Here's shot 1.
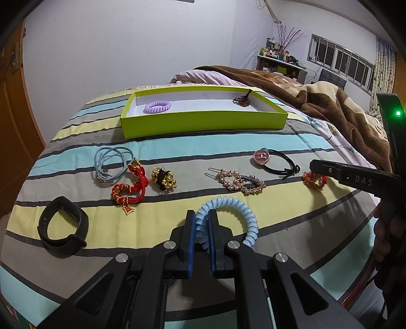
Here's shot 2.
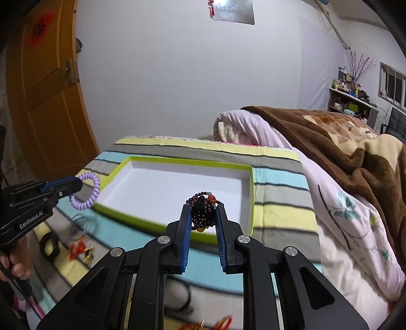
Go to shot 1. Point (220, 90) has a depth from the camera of 32.4 cm.
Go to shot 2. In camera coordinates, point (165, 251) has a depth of 6.9 cm.
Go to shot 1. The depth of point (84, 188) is 13.8 cm.
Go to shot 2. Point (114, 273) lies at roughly 4.7 cm from the camera.
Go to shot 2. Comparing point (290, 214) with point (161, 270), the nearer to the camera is point (161, 270).
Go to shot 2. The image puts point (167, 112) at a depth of 122.1 cm.
